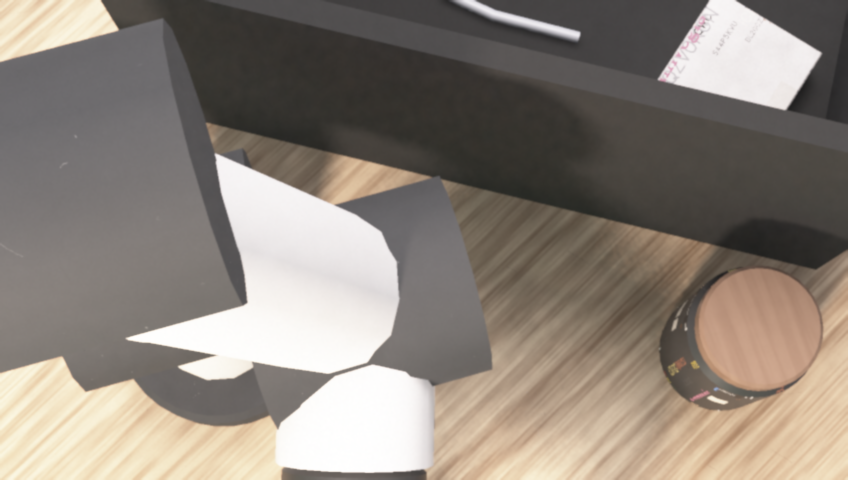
Relative to the camera, the jar at (x=741, y=338) sits at a depth of 69 centimetres.
The depth of the surface at (x=607, y=195) is 76 centimetres.
Between the surface at (x=379, y=367) and the surface at (x=80, y=470), the one that lies farther from the camera is the surface at (x=80, y=470).
The camera is separated from the surface at (x=498, y=421) by 79 centimetres.
